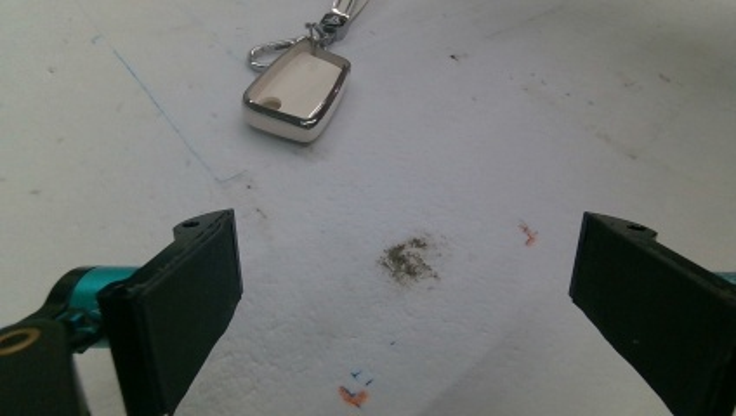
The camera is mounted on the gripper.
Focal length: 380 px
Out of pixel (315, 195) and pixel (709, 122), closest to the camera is pixel (315, 195).
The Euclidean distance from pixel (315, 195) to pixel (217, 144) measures 5.6 centimeters.
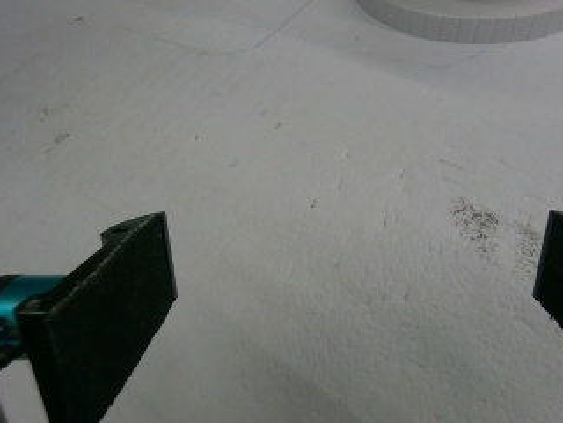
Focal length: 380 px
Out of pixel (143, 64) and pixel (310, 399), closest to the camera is pixel (310, 399).
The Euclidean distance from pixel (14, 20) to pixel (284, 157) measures 29.7 centimeters.
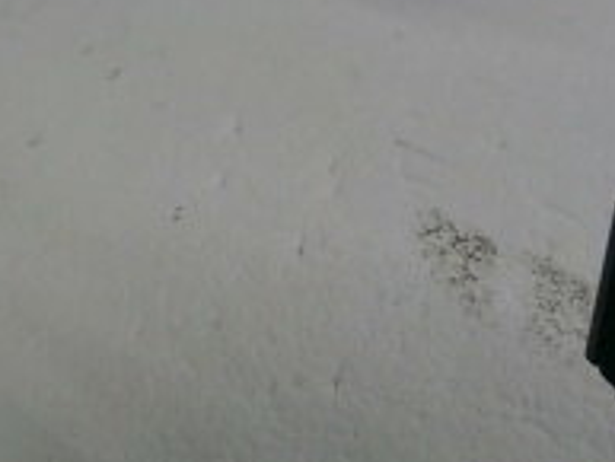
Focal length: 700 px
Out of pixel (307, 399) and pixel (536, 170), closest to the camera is pixel (307, 399).
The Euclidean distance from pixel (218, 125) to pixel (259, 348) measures 6.7 centimeters.
